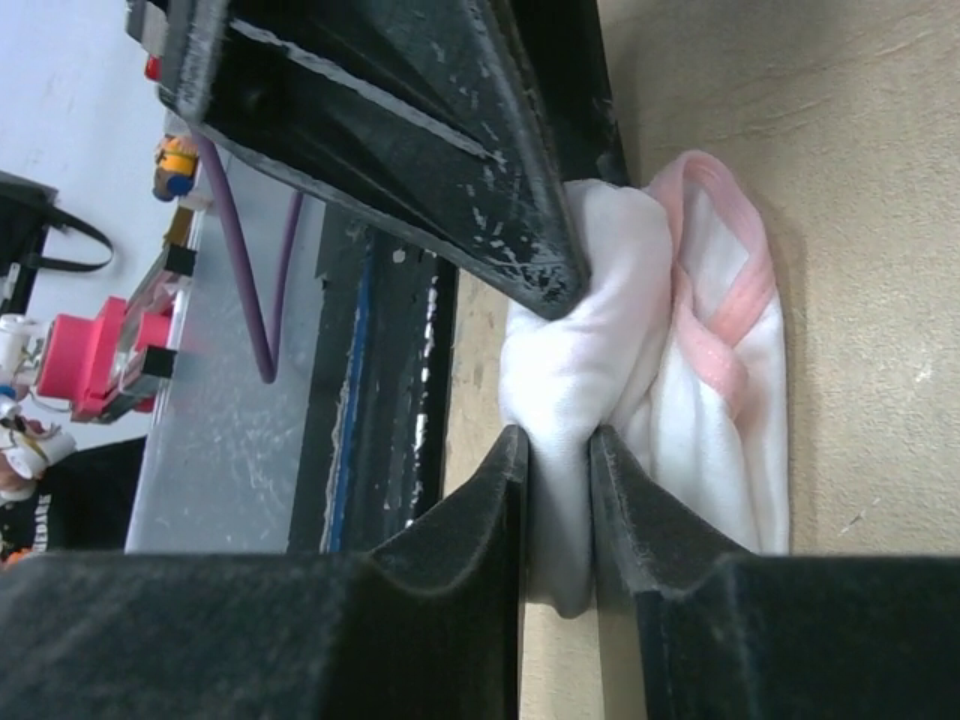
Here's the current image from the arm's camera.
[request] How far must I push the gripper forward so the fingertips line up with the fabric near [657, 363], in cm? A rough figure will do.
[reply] 1
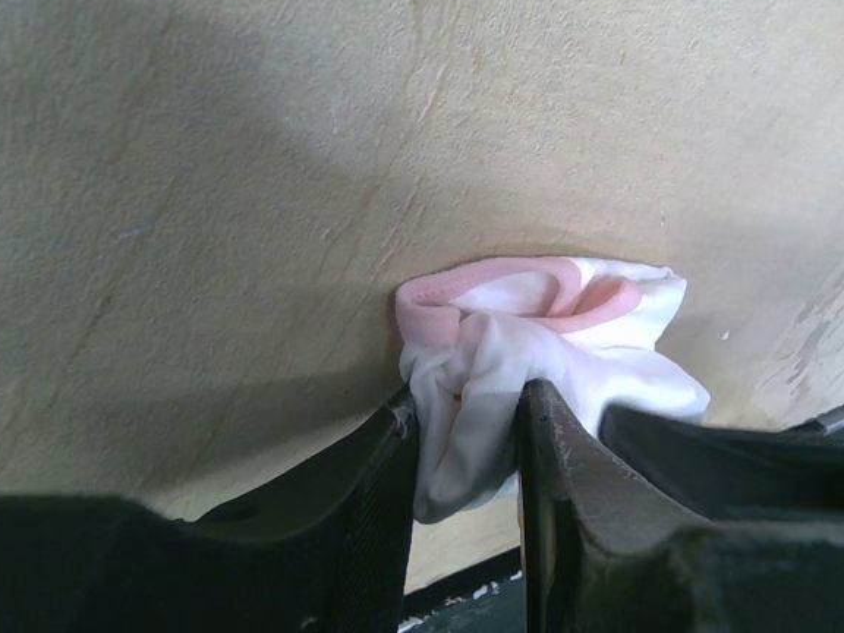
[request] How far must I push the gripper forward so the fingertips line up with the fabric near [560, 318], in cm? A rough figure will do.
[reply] 2
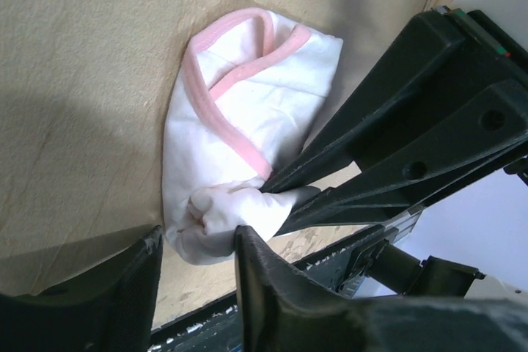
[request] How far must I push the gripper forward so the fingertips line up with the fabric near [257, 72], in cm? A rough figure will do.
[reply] 5
